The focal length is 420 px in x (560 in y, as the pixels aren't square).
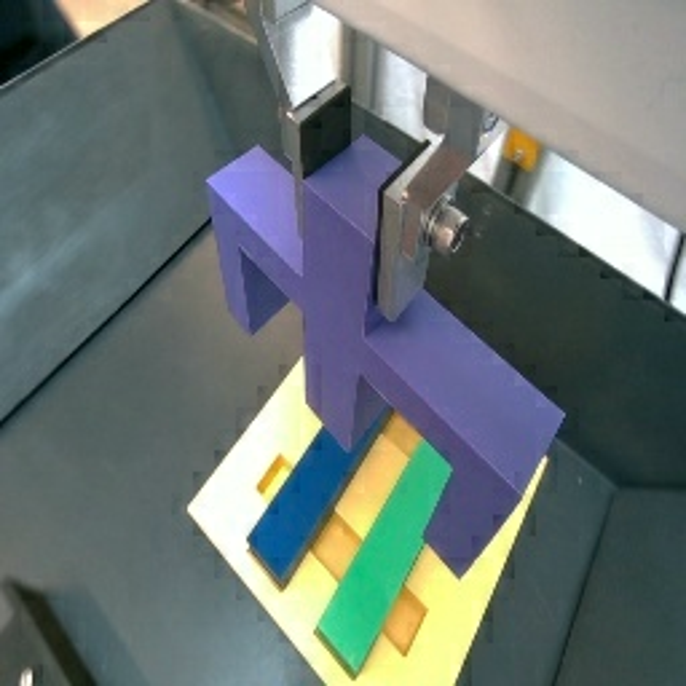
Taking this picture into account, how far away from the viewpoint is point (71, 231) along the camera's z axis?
18.91 inches

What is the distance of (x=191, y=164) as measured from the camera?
55.6 cm

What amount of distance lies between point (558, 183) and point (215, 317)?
39.7 centimetres

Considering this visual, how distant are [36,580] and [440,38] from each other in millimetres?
470

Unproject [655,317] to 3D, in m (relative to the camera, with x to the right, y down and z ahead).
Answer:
(0.262, -0.015, 0.339)

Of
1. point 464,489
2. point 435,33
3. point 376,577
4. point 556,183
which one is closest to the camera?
point 435,33

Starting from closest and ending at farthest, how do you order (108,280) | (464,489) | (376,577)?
(464,489) < (376,577) < (108,280)

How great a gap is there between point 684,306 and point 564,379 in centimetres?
10.9

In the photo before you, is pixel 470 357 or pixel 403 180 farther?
pixel 470 357

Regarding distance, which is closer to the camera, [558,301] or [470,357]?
[470,357]

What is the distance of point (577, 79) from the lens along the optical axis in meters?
0.060

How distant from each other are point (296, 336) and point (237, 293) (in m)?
0.276

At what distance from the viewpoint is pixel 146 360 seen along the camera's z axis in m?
0.480

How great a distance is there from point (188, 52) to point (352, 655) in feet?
1.846

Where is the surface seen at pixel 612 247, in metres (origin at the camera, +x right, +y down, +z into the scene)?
(0.270, -0.069, 0.405)

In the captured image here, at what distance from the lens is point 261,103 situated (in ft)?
1.698

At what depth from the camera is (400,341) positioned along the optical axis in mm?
152

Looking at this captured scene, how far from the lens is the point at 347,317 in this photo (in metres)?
0.154

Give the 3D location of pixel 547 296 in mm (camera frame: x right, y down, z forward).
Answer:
(202, -33, 395)

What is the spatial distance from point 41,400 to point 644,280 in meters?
0.623

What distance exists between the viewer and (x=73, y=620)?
367 millimetres

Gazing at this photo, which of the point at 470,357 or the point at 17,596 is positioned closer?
the point at 470,357

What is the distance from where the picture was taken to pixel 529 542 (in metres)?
0.400
